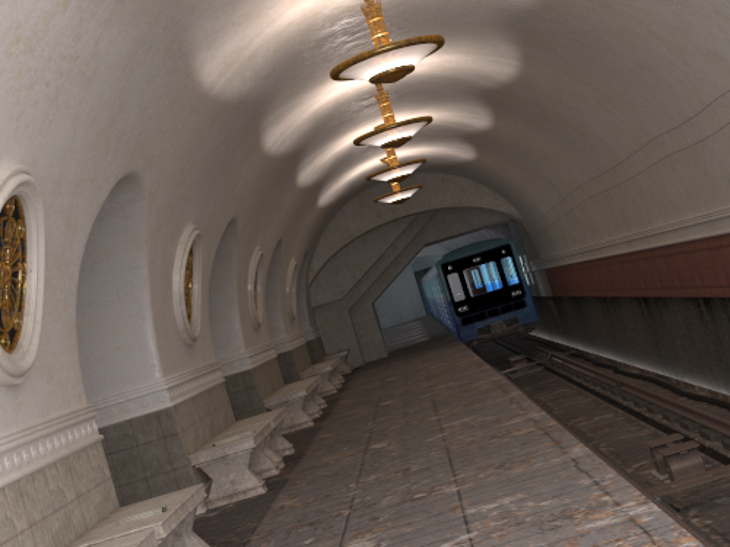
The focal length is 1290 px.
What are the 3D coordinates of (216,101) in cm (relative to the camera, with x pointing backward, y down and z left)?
(-1161, -156, 134)

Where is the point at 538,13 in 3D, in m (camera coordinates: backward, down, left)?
(-12.57, -2.53, -1.68)

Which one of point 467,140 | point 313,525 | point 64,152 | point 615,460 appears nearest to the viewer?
point 64,152

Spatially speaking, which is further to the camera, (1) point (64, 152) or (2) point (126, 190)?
(2) point (126, 190)

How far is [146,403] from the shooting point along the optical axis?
11.5 metres

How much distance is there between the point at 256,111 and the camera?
13478 mm

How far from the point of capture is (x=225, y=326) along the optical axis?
17.5m

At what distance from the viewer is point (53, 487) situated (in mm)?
7495

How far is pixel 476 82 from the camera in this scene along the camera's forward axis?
17.1 m

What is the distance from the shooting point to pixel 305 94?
1478cm

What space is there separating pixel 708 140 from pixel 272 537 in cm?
616

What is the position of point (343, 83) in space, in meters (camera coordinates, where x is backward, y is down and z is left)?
(-15.53, -2.29, 0.26)

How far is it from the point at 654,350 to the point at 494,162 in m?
6.25

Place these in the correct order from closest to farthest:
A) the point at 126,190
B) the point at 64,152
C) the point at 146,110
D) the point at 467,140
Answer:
1. the point at 64,152
2. the point at 146,110
3. the point at 126,190
4. the point at 467,140

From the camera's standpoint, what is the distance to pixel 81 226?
29.2 feet

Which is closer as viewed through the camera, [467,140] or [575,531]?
[575,531]

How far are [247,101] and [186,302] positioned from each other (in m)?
2.15

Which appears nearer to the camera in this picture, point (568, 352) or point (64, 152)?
point (64, 152)

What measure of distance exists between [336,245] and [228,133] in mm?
17074

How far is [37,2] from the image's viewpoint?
650cm

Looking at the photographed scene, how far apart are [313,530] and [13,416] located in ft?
7.86

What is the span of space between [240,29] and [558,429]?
4040 mm

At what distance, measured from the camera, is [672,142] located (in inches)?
542
